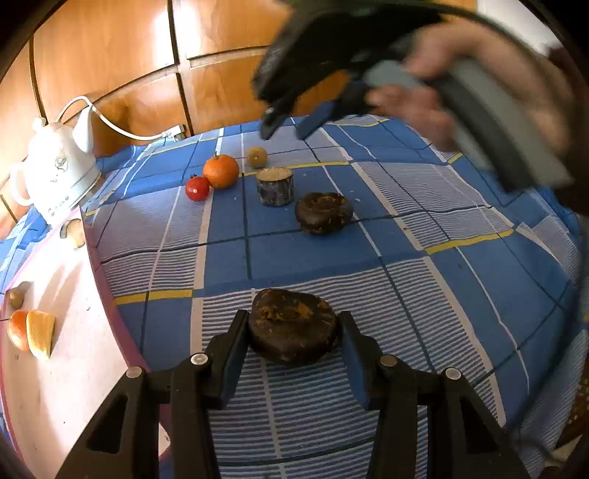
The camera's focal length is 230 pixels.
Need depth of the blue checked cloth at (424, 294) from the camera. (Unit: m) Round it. Roughly 0.14 m from the viewpoint.
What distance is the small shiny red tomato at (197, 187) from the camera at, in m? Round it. 0.20 m from the camera.
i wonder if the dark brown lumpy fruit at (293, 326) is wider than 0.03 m yes
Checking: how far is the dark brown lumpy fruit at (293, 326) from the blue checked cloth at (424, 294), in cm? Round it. It's about 10 cm.
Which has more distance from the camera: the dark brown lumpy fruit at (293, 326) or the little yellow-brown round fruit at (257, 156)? The more distant is the little yellow-brown round fruit.
